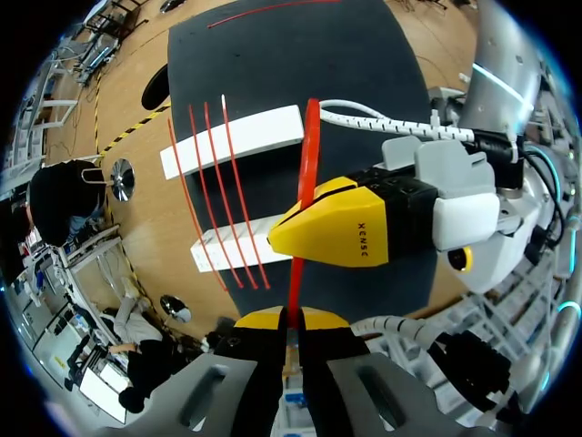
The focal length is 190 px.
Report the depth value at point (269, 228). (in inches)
Depth: 15.0 inches.
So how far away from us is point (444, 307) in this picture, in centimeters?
Roughly 171.9 centimeters.
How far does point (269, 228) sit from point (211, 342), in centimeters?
The distance is about 156.2 centimeters.
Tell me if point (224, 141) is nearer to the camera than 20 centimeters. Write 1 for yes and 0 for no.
0
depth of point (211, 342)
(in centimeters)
That's 134.4 centimeters.
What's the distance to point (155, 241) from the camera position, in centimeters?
Somewhere near 129.2 centimeters.
